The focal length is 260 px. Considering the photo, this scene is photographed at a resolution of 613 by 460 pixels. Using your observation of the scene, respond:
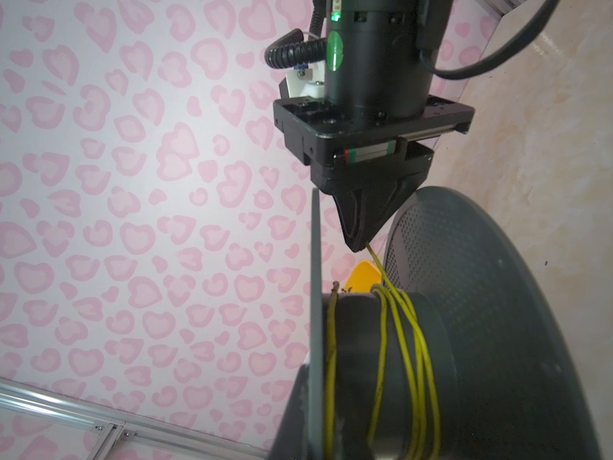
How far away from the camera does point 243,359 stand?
2.184 ft

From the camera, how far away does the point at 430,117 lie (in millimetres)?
127

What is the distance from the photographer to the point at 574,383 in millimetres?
57

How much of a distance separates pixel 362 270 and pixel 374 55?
46.1 centimetres

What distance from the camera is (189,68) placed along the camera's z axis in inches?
21.17

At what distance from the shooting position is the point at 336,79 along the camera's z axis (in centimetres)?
12.3

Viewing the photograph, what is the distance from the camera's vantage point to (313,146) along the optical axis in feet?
0.38

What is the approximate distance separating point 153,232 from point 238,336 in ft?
0.99

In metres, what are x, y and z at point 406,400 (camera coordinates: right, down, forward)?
(0.039, 0.062, 0.098)

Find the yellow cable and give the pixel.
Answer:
[418,350]

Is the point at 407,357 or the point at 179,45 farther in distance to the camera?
the point at 179,45

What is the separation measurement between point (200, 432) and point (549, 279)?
32.18 inches

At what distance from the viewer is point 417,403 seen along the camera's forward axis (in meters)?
0.10

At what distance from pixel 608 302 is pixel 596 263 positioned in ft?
0.12

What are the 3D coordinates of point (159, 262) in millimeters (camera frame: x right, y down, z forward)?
(-331, 69, 603)

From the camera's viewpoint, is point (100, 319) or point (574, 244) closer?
point (574, 244)

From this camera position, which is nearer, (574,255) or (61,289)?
(574,255)

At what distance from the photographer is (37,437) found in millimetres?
563
